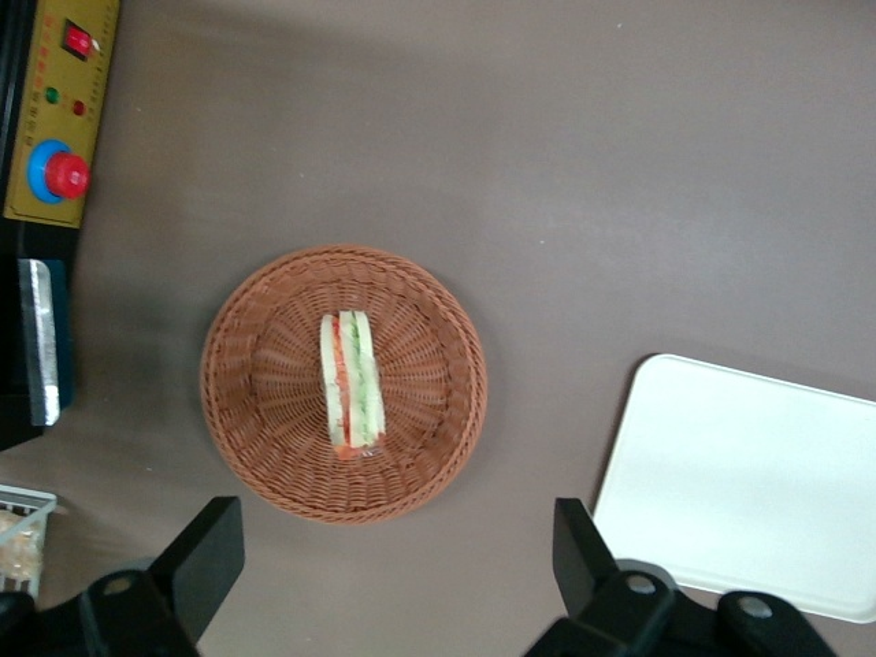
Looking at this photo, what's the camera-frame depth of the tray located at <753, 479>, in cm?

62.0 cm

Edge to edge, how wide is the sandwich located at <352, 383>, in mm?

50 mm

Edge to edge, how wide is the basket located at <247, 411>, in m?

0.297 m

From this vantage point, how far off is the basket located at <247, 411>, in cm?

58.1 cm

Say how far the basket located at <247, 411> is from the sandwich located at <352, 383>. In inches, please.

6.0 in

